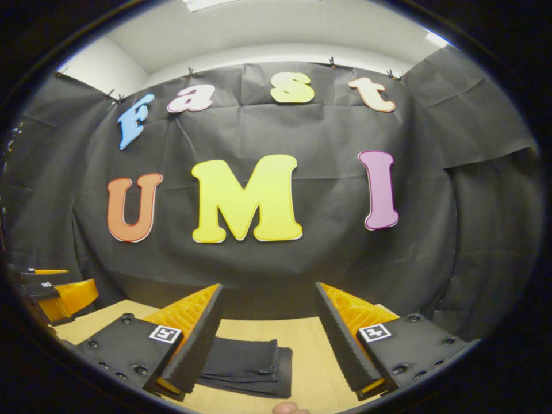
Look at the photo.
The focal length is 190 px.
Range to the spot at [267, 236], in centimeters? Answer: Roughly 54.9 cm.
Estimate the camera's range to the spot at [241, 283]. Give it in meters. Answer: The depth is 0.534 m.
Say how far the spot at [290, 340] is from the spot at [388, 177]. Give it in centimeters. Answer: Somewhere around 69.6 cm.
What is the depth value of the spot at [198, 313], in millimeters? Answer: 88 mm.
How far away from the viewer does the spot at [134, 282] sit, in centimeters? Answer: Depth: 51.0 cm.
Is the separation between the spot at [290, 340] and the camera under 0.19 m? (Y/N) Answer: N.
